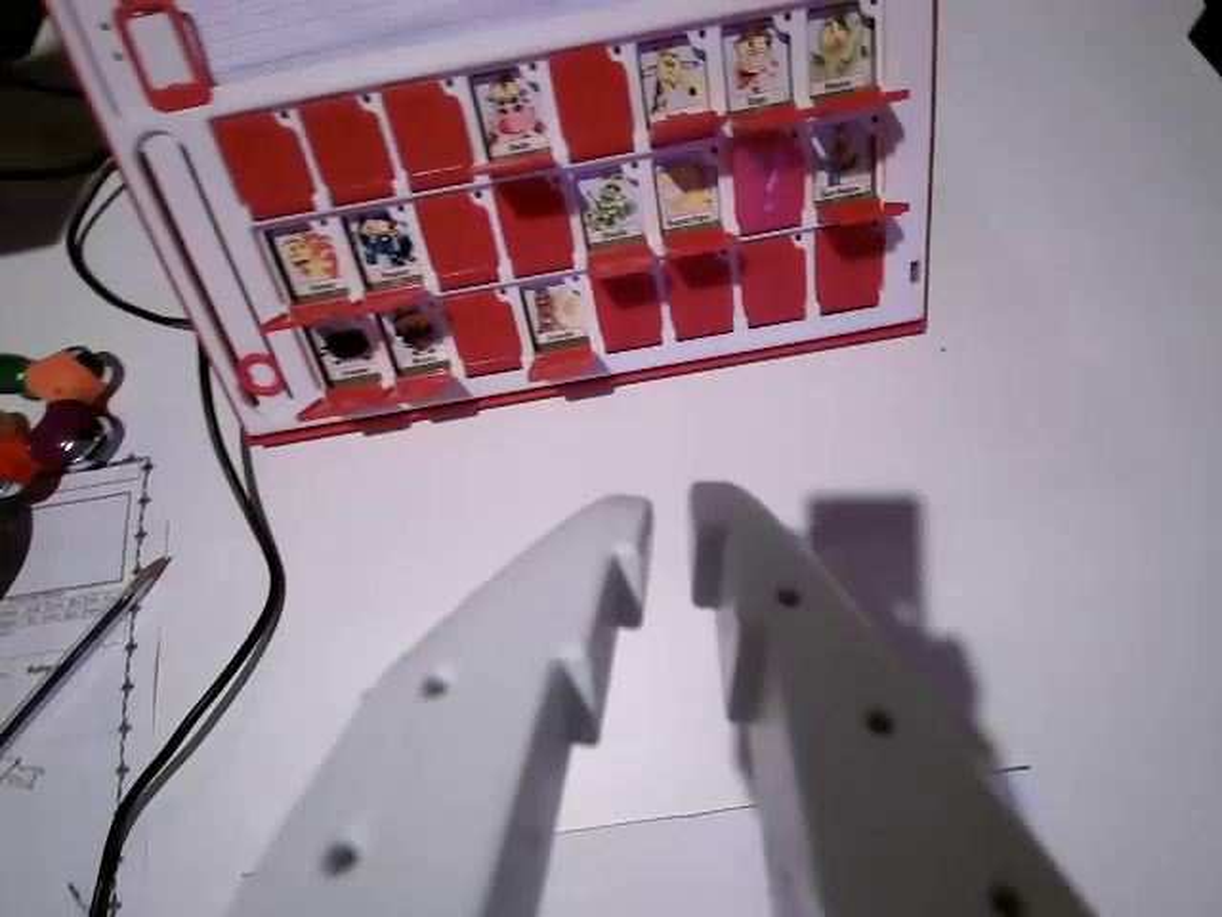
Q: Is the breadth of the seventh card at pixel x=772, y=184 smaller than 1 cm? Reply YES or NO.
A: NO
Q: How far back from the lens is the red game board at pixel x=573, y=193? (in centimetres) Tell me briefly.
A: Depth: 26.1 cm.
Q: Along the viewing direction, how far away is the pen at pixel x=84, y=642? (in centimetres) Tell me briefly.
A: Maybe 28.5 cm.
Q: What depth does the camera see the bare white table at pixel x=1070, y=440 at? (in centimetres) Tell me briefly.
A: 27.7 cm or so.
